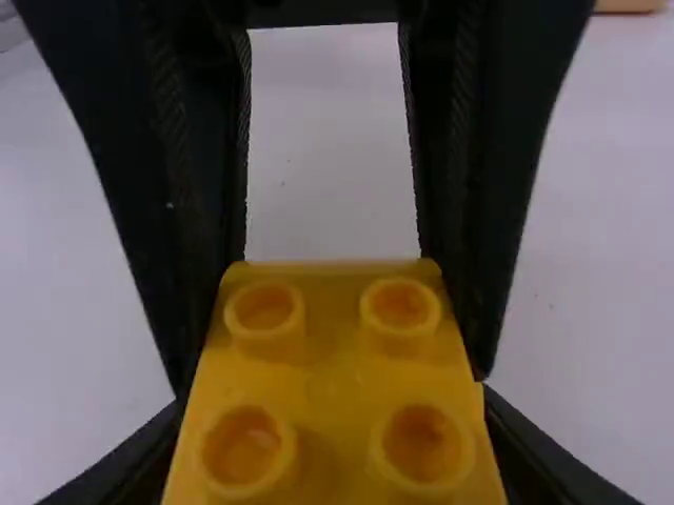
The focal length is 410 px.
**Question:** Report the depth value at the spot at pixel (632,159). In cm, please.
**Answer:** 18.7

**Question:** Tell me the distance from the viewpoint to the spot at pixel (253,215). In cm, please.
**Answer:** 16.4

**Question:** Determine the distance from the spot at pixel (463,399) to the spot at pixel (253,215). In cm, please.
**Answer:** 12.8

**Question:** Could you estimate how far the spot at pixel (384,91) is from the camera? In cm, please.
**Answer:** 24.3

